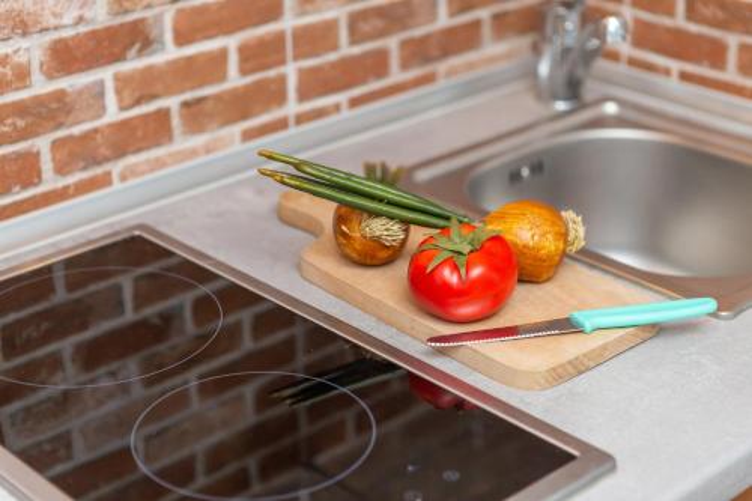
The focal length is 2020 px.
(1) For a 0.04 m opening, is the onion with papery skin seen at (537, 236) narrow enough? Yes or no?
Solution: no
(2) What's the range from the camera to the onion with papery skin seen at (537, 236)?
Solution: That's 1.51 m.
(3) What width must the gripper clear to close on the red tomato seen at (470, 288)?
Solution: Close to 0.08 m.
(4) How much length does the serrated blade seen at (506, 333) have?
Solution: Roughly 0.11 m.
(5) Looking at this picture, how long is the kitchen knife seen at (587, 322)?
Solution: Looks like 0.21 m.
